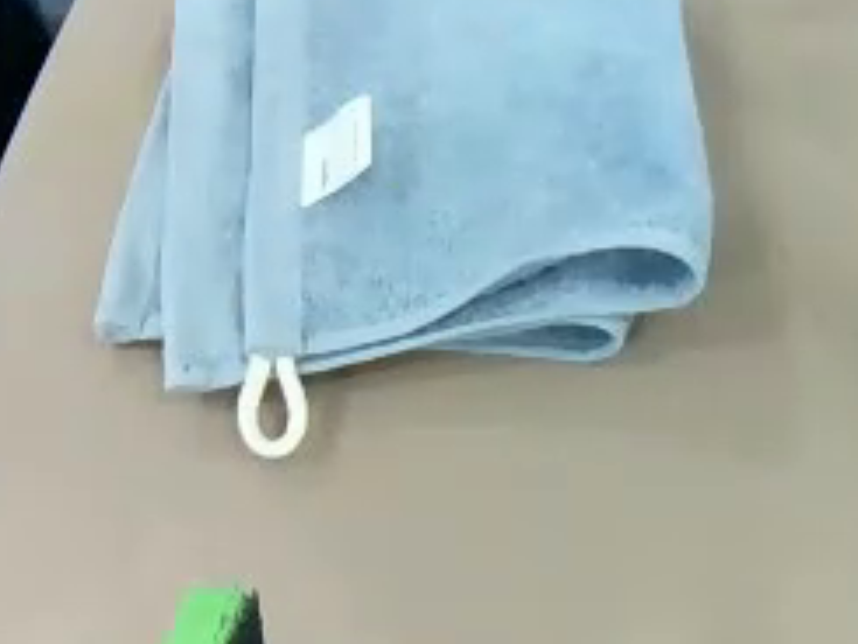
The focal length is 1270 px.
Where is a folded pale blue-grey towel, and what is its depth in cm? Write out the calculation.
Location: (436, 152)
Opposite edges: (123, 212), (707, 190)
Size in the image = sqrt((707 - 123)^2 + (212 - 190)^2) = 584 px
Actual size ≈ 20.9 cm
Distance from the camera = focal length * actual size / size in the image = 1270 * 20.9 / 584 = 45.5 cm
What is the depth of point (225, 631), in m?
0.119
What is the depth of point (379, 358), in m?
0.408
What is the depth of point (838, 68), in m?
0.486
